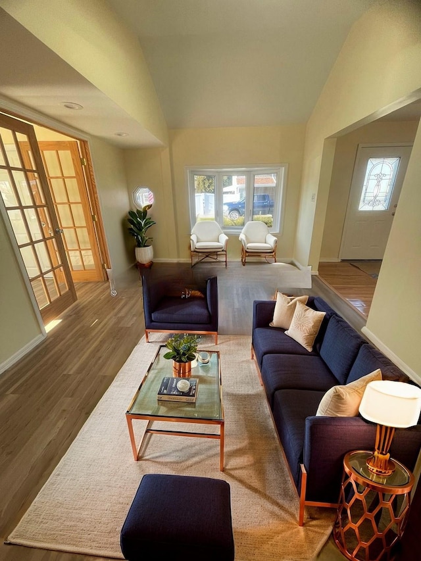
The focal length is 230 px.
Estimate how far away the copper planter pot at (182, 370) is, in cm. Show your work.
Edge pixels: (172, 369), (191, 369)
Physical span ~ 13.0 cm
Span in pixels = 191 - 172 = 19 px
Distance = focal length * physical span / span in pixels = 230 * 13.0 / 19 = 157.4 cm
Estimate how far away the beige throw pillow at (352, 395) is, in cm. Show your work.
Edge pixels: (318, 404), (382, 379)
Physical span ~ 31.3 cm
Span in pixels = sqrt((382 - 318)**2 + (404 - 379)**2) = 69 px
Distance = focal length * physical span / span in pixels = 230 * 31.3 / 69 = 104.3 cm
